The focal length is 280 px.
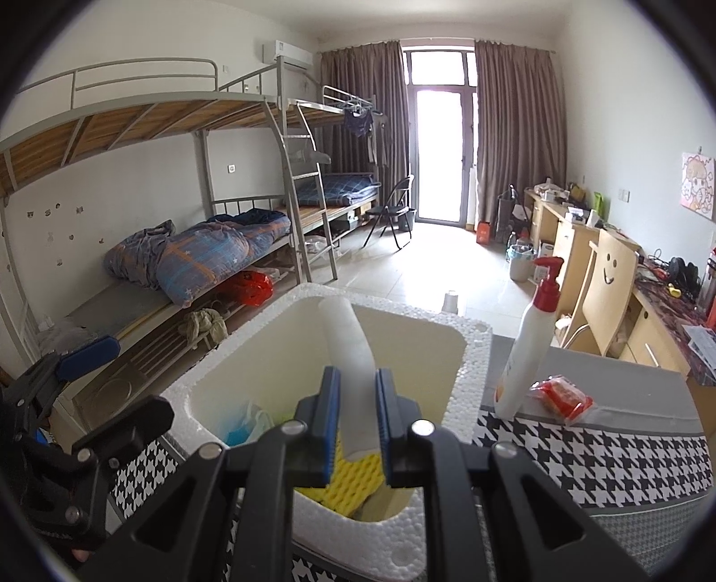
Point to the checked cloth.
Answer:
(581,457)

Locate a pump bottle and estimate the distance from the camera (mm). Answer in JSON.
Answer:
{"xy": [528, 349], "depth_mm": 238}

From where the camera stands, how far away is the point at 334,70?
287.9cm

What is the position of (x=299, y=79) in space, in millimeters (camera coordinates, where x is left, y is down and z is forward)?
(805, -3073, 2735)

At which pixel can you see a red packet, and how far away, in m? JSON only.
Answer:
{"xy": [561, 395], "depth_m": 0.273}

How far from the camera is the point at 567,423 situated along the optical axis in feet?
0.81

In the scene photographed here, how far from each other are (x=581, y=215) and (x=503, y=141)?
2.04 m

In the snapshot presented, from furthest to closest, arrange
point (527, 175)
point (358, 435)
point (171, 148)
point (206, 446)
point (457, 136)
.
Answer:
point (457, 136) → point (527, 175) → point (171, 148) → point (358, 435) → point (206, 446)

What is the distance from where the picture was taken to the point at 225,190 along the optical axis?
2.35 metres

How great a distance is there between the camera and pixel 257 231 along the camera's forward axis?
1.62m

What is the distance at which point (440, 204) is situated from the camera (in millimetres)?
3533

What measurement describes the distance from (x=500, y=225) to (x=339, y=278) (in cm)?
198.5

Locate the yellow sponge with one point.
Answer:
[349, 479]

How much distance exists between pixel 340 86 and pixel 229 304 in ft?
11.11

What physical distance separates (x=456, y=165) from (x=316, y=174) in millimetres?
2265

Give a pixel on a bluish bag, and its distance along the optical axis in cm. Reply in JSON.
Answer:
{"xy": [244, 427], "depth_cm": 18.3}

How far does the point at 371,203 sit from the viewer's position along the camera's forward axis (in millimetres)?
3467

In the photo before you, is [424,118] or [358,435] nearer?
[358,435]

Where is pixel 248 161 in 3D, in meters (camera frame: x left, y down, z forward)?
(1.195, -1.554, 2.518)

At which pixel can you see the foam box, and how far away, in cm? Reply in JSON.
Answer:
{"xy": [469, 372], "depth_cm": 15.0}

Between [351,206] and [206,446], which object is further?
[351,206]

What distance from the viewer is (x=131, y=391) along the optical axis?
106.0 centimetres

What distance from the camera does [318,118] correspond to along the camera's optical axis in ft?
7.95
